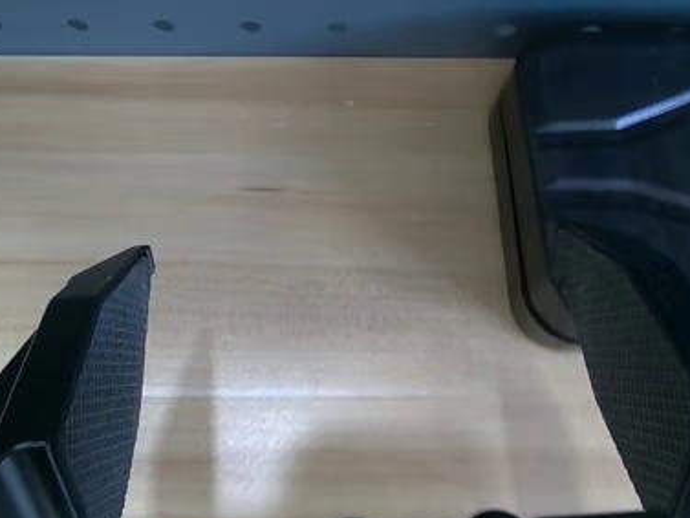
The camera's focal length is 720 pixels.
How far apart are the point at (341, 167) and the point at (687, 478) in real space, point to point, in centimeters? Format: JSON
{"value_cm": 13.5}
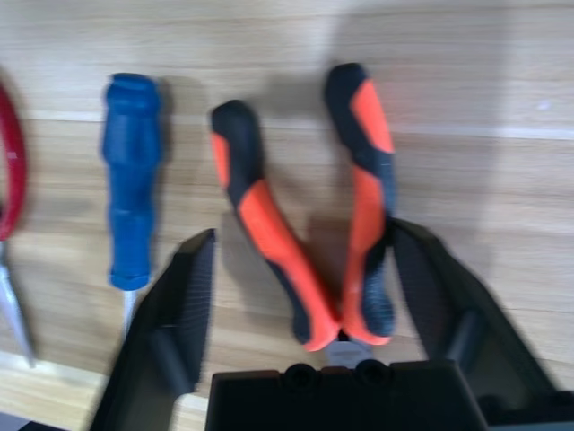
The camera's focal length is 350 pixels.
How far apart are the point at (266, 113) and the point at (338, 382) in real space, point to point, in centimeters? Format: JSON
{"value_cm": 8.9}
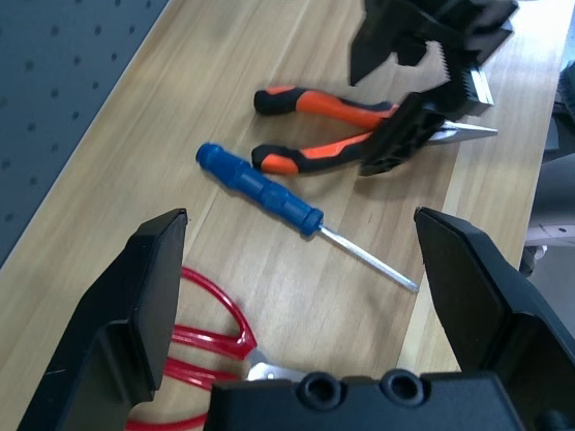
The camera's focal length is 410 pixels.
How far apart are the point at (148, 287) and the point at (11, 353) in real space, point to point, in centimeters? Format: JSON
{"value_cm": 20.7}
